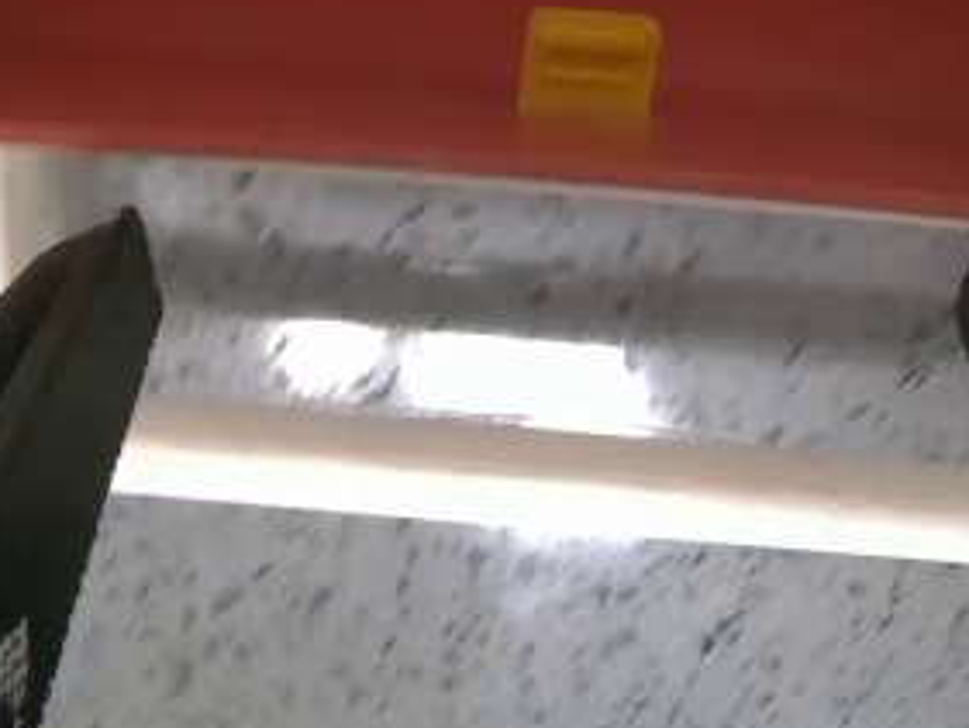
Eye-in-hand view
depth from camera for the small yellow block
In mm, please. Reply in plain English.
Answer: Roughly 165mm.
